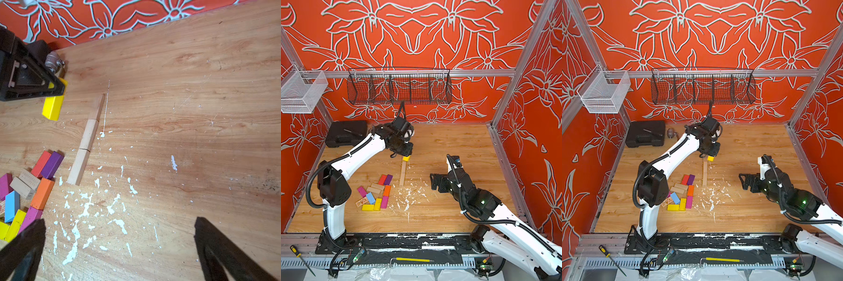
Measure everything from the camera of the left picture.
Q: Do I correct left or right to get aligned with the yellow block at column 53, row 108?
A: left
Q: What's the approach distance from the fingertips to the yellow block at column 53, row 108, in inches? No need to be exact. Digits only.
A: 8
